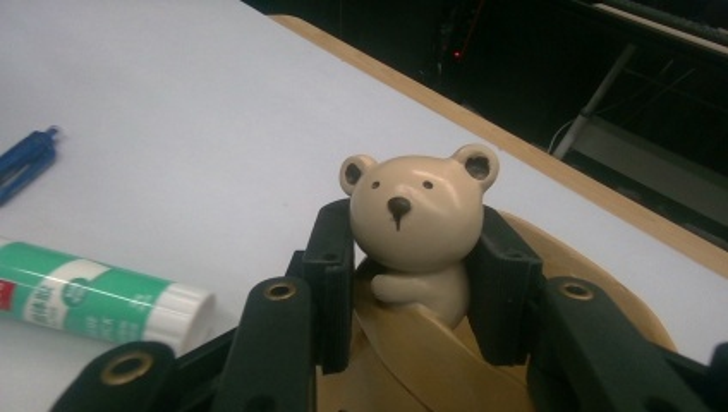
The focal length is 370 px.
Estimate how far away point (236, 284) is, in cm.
16.8
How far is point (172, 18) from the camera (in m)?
0.380
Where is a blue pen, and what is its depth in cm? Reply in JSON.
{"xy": [28, 158], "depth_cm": 18.2}
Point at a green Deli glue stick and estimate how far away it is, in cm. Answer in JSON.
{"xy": [86, 297], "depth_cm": 12.3}
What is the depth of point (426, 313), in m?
0.083
